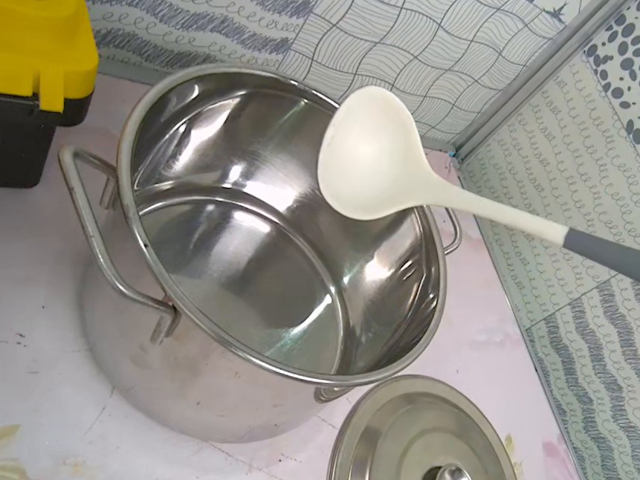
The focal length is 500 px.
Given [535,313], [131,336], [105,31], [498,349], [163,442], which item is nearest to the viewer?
[131,336]

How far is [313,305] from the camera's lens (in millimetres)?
566

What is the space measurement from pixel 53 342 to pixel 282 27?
400 millimetres

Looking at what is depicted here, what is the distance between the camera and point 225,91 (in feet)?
1.478

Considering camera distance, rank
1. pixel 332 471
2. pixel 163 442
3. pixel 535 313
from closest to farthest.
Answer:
pixel 163 442, pixel 332 471, pixel 535 313

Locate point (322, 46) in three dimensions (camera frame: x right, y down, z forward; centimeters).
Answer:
(1.0, -23.0, 67.2)

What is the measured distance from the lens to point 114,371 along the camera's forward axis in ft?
1.375

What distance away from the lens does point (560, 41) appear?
75.3cm

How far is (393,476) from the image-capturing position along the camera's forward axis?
492mm

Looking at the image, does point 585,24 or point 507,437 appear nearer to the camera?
point 507,437

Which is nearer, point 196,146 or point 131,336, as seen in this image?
point 131,336

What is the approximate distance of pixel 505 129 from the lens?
869mm

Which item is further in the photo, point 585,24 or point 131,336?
point 585,24

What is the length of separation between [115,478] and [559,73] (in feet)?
2.559

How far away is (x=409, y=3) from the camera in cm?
64.3

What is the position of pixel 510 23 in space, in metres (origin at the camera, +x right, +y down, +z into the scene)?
(0.279, -0.298, 0.706)

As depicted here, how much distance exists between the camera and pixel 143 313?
13.66 inches

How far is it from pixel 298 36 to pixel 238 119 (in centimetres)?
21.7

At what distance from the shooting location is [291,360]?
1.701 feet

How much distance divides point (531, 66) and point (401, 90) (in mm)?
231

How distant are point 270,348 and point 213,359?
188 millimetres

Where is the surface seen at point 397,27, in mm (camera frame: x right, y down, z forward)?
(107, -262, 672)

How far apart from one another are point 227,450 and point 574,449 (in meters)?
0.577
